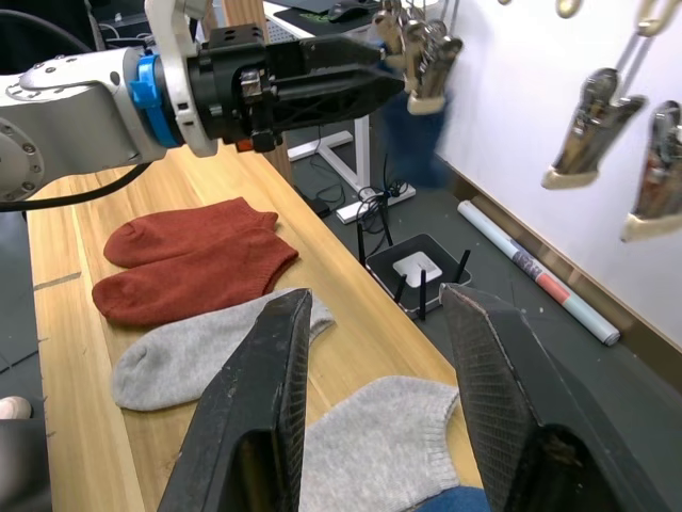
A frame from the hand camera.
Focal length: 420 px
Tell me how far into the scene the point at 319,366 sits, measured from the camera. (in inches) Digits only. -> 13.8
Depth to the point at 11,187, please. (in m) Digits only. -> 0.223
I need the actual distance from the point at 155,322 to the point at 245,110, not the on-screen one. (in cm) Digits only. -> 24.0
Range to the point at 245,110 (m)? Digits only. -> 0.217
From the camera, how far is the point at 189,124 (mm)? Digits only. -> 218
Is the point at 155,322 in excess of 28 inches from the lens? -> nope
